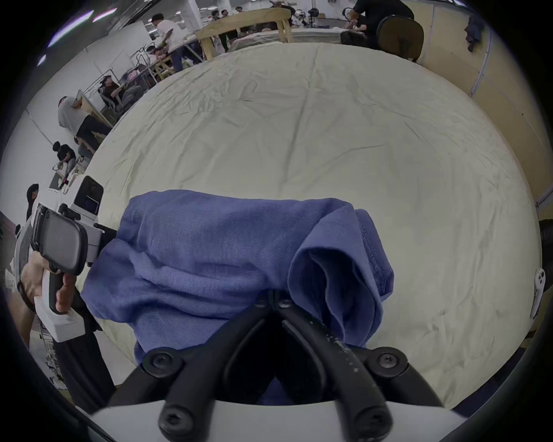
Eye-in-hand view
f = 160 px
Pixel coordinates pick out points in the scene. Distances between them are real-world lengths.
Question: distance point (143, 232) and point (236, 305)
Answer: 101 mm

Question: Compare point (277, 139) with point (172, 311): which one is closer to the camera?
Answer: point (172, 311)

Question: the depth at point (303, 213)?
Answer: 92 mm

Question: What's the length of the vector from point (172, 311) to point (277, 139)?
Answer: 197 mm

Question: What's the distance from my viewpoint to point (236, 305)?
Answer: 94 mm

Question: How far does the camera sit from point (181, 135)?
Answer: 218 mm

